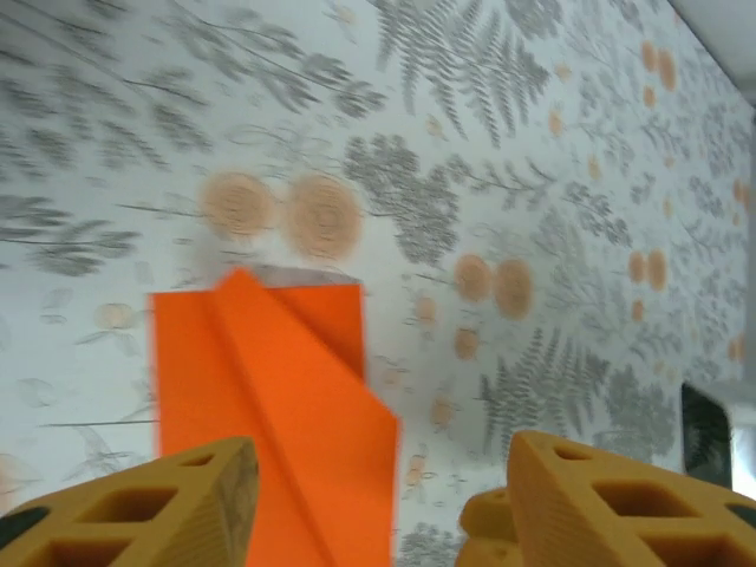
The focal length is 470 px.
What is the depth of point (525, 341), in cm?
31.2
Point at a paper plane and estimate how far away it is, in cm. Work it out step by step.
Location: (272, 402)
Endpoints: (159, 427), (392, 413)
Apparent size = √((392 - 159)² + (427 - 413)²) = 233 px
True size ≈ 9.4 cm
Depth = focal length × true size / apparent size = 470 × 9.4 / 233 = 19.0 cm
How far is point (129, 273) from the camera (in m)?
0.17
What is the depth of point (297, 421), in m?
0.19
